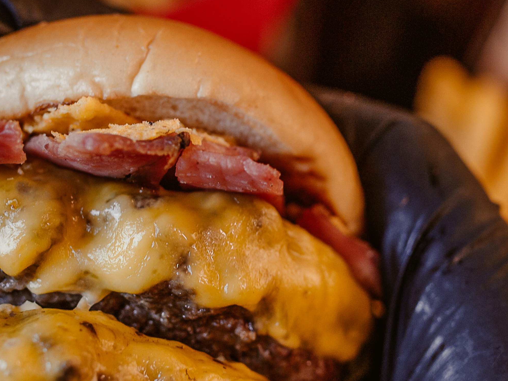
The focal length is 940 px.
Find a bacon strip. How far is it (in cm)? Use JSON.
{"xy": [110, 154], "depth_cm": 18.0}
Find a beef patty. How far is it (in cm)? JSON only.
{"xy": [192, 331], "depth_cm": 19.0}
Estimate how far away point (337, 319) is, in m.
0.201
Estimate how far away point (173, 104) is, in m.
0.187
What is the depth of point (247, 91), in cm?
18.9
